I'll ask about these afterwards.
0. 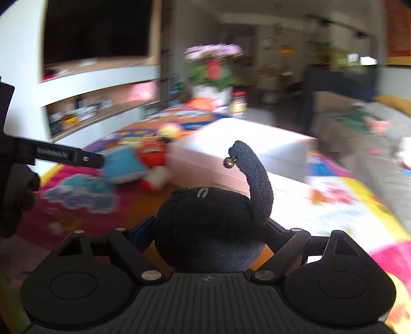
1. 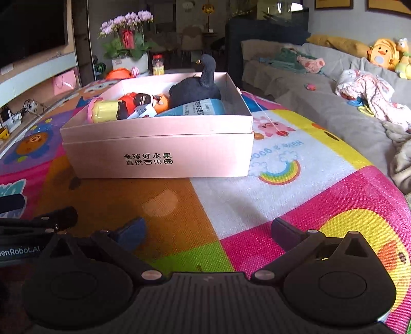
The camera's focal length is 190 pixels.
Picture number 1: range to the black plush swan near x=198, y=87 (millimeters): 237
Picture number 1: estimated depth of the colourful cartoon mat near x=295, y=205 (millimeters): 162
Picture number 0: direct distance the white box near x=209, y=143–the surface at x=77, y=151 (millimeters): 213
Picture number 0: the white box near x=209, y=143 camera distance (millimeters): 323
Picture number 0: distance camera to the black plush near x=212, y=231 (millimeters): 102
